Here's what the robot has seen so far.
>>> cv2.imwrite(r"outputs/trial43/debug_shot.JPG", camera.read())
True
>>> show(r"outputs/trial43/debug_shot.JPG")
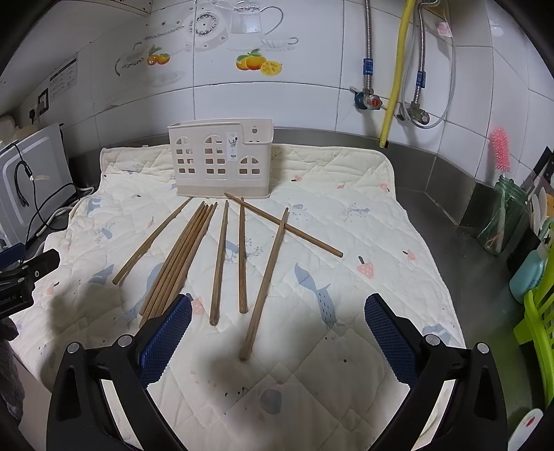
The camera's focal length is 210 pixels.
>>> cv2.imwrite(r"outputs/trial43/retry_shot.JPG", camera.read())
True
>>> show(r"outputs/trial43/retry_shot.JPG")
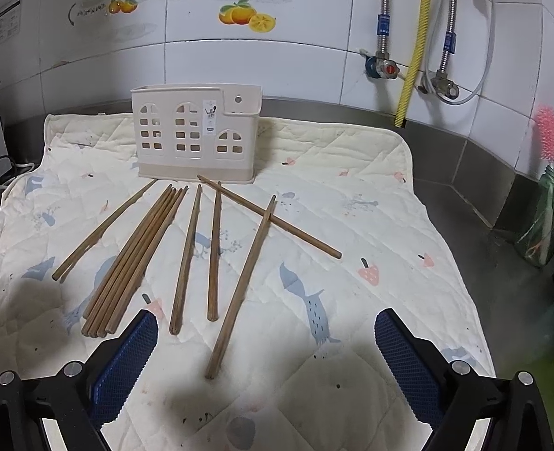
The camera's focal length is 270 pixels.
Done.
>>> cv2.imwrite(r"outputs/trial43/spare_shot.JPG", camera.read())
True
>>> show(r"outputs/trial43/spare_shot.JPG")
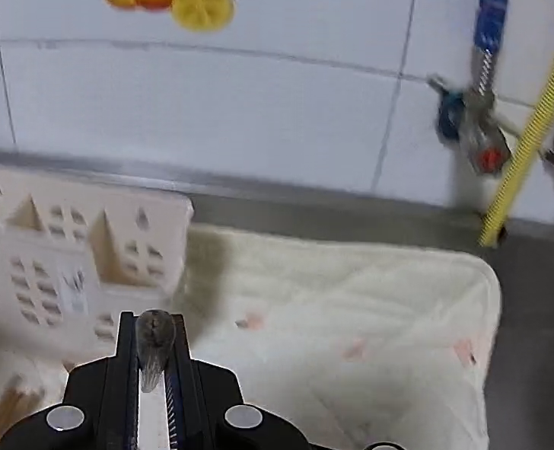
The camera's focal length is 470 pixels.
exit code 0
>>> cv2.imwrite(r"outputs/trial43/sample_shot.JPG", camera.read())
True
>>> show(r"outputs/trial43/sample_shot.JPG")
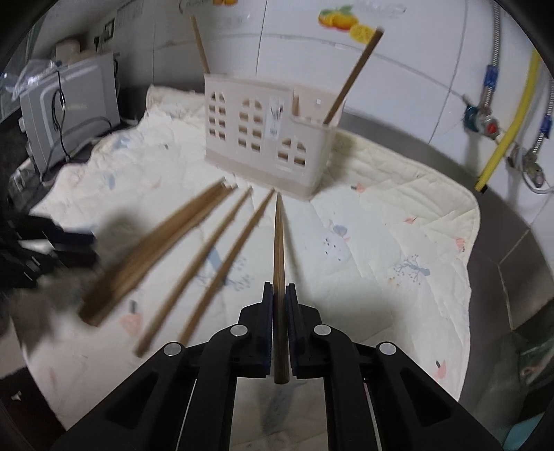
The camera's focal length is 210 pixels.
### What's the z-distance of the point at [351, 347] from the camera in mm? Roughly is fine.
69 mm

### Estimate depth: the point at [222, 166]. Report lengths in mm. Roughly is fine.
311 mm

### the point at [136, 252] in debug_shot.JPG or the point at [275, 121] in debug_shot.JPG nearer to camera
The point at [136, 252] in debug_shot.JPG

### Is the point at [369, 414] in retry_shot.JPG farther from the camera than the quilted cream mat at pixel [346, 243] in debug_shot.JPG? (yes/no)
No

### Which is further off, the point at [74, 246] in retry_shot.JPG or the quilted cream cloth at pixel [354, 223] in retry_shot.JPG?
The quilted cream cloth at pixel [354, 223] in retry_shot.JPG

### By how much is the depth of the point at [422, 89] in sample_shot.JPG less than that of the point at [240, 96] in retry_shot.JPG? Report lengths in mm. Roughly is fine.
169 mm

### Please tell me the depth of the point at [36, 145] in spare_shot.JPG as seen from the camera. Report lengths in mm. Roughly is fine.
387 mm

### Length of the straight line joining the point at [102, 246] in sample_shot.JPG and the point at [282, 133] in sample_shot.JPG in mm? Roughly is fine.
254 mm

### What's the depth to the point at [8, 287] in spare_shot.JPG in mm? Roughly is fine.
296 mm

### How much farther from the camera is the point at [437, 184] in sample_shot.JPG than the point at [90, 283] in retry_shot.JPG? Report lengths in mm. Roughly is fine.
48 mm

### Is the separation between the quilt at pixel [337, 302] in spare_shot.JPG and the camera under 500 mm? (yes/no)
Yes

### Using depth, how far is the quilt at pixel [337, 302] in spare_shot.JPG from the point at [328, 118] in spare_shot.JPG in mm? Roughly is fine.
161 mm

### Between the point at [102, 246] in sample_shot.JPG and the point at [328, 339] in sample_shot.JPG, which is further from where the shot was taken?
The point at [102, 246] in sample_shot.JPG

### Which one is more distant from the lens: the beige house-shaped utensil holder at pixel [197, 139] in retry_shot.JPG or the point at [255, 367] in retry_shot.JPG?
The beige house-shaped utensil holder at pixel [197, 139] in retry_shot.JPG

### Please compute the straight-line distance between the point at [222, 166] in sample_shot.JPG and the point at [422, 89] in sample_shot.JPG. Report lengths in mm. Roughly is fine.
346 mm

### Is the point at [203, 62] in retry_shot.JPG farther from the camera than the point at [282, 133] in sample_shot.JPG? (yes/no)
Yes

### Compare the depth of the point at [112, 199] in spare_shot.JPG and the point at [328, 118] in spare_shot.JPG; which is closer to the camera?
The point at [112, 199] in spare_shot.JPG

